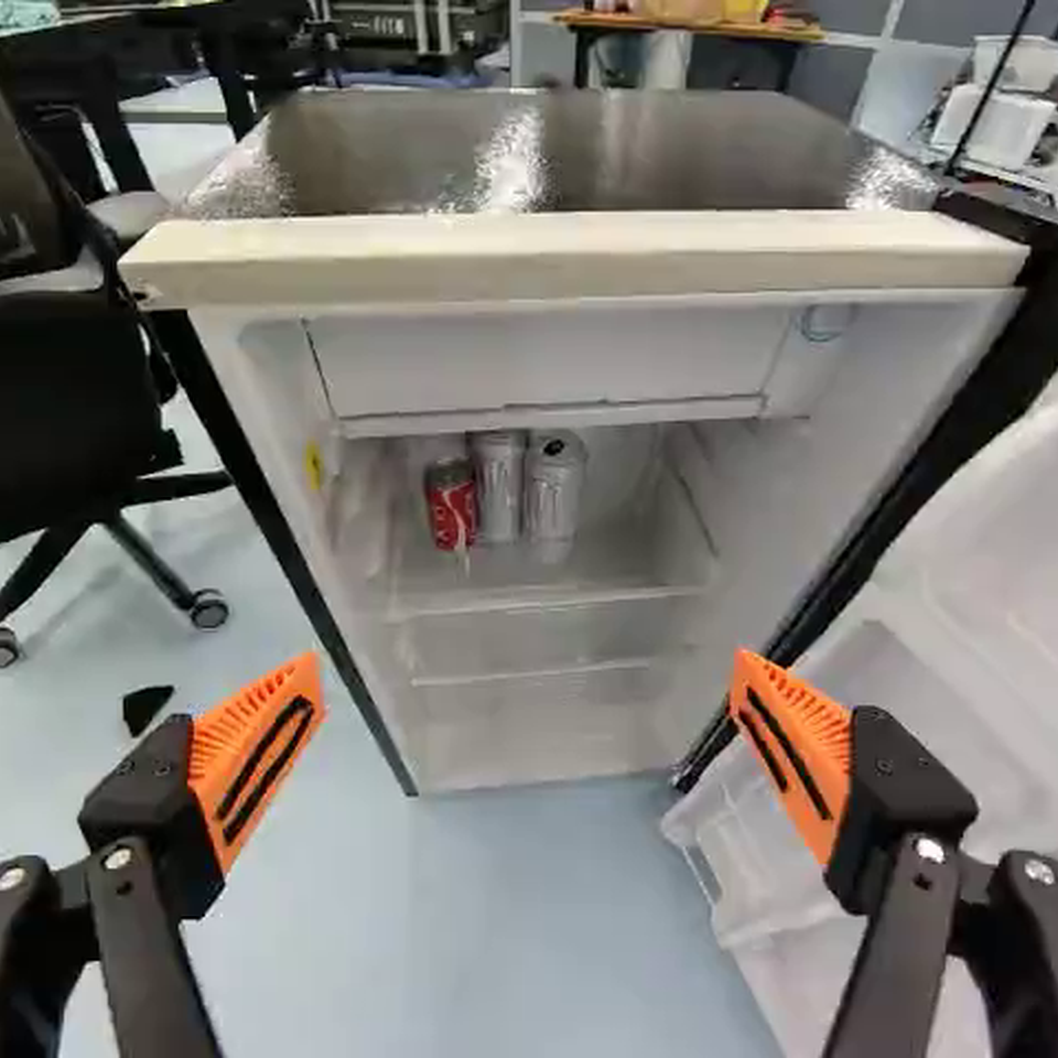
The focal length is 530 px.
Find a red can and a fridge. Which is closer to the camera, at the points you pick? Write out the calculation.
Red can: at (455, 505), depth ~ 57.9 cm
Fridge: at (571, 261), depth ~ 23.6 cm
Comparison: 23.6 < 57.9
Closer to the camera: fridge
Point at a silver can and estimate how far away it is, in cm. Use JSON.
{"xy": [499, 488], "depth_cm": 57.5}
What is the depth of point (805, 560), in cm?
47.2
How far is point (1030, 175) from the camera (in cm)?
187.6
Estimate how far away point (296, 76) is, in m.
2.381
